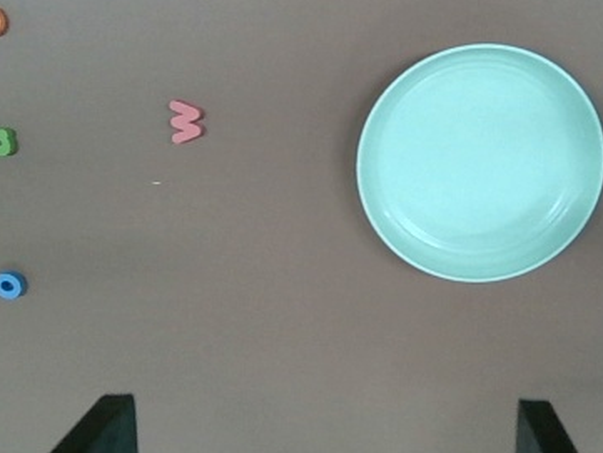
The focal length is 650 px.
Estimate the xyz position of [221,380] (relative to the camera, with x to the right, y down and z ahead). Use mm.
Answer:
(-74, 144, 635)

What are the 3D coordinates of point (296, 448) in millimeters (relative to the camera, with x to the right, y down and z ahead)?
(-3, 216, 652)

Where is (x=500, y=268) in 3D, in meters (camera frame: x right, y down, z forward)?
(0.168, 0.036, 0.536)

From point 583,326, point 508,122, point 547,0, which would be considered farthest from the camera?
point 583,326

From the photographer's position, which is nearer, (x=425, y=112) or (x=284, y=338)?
(x=425, y=112)

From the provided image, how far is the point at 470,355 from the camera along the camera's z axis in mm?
592

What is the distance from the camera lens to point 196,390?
2.107ft

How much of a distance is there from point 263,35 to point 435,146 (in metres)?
0.164

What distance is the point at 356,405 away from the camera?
24.66 inches

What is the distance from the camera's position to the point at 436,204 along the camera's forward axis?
1.763ft

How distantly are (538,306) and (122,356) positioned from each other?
1.274ft

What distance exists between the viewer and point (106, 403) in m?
0.158

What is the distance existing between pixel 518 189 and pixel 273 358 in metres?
0.273

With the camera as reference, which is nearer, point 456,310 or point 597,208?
point 597,208

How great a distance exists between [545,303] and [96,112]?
1.383ft

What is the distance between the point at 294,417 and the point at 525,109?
1.183ft

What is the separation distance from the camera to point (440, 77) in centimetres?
49.6

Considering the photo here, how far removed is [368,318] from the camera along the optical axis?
0.592 meters

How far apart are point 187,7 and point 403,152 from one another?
0.207m

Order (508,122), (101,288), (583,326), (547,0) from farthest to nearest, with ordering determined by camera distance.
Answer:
(101,288), (583,326), (508,122), (547,0)

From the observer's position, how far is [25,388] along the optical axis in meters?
0.665

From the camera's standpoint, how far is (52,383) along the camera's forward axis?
65.9 centimetres
